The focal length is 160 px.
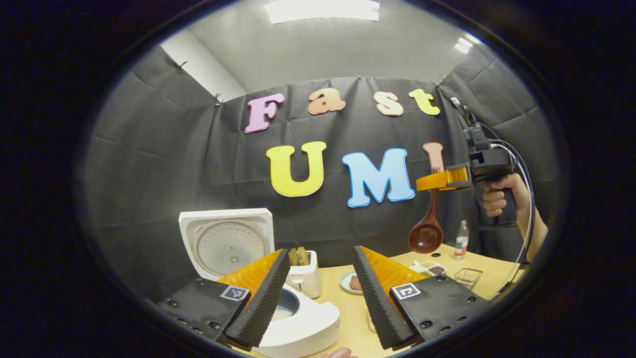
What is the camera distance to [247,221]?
1.216 ft

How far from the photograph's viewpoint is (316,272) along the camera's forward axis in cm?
50.9

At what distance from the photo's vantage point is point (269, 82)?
2.067 metres

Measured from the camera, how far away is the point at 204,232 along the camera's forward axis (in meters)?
0.284

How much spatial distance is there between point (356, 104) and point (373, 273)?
3.467 feet

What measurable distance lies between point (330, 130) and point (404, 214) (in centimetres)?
69.8

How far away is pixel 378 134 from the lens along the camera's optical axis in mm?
851

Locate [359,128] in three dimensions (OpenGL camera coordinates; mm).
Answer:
(242, 357, -872)

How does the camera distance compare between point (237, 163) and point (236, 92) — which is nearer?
point (237, 163)

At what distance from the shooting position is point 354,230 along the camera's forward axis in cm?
79.8

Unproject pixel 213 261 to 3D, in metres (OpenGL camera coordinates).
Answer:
(-0.275, -0.236, -0.296)

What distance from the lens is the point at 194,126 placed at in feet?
2.593

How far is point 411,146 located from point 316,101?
699 millimetres

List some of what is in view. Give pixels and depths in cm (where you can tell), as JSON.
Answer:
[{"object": "wire basket", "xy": [469, 276]}, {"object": "bench", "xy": [348, 309]}, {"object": "white chopstick holder", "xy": [304, 278], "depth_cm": 46.1}, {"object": "wooden spoon", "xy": [428, 226]}, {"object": "bottle", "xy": [462, 238]}, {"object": "small plate", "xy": [352, 282], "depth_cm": 56.0}]

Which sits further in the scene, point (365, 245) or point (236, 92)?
point (236, 92)

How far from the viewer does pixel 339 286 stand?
56.0 centimetres

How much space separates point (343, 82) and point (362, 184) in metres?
0.870
